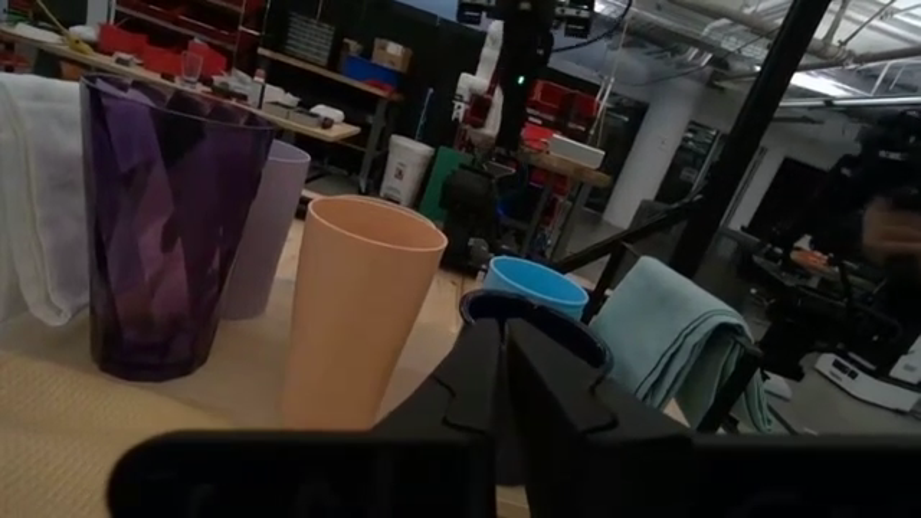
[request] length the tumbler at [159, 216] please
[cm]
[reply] 17.1 centimetres
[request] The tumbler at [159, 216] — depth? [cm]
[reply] 24.3 centimetres
